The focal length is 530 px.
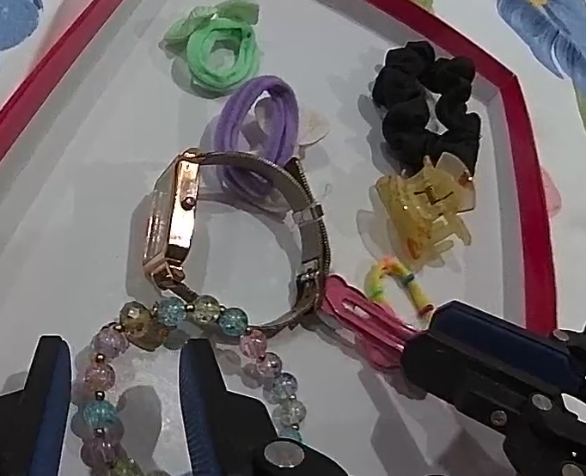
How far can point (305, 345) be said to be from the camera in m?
0.17

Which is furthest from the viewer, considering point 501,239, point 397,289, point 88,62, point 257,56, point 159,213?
point 501,239

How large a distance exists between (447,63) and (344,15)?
0.07 metres

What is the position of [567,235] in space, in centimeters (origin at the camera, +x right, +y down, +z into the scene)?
(17.5, 0.0, 30.0)

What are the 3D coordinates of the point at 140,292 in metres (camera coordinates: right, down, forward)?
(-0.044, 0.016, 0.149)

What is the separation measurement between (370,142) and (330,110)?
0.02m

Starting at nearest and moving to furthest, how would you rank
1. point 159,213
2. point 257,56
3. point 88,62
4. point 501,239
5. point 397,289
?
point 159,213, point 88,62, point 397,289, point 257,56, point 501,239

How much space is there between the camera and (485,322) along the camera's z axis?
17.1 cm

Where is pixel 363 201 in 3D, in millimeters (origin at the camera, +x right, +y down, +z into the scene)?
(29, -14, 215)

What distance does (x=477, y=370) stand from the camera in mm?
150

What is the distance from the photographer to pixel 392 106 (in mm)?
237

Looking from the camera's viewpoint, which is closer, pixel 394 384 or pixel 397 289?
pixel 394 384

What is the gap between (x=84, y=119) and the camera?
166 millimetres

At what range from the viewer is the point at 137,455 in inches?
5.00

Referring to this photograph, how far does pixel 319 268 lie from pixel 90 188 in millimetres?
78

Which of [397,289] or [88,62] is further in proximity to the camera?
[397,289]

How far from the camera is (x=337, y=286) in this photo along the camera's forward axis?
176 millimetres

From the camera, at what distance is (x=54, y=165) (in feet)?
0.50

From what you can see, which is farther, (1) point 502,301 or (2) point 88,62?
(1) point 502,301

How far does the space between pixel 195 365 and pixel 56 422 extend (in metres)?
0.03

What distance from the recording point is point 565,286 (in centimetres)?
27.5

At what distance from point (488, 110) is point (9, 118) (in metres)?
0.27

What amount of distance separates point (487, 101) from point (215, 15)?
0.18m
